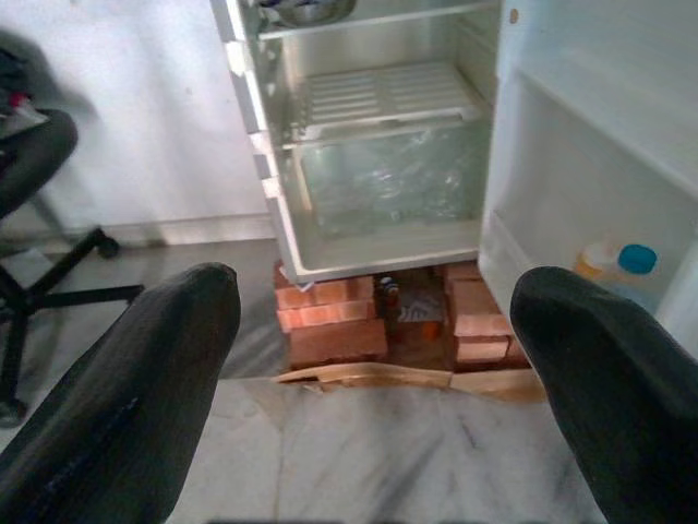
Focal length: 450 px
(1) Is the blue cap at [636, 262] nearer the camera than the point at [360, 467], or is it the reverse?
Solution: The blue cap at [636, 262]
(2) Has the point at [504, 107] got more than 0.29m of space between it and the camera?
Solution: Yes
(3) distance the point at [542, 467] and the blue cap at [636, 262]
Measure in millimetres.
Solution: 536mm
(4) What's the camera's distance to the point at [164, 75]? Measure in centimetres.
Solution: 100.8cm
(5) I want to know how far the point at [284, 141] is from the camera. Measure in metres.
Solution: 0.752m
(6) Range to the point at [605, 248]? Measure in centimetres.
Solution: 39.7cm
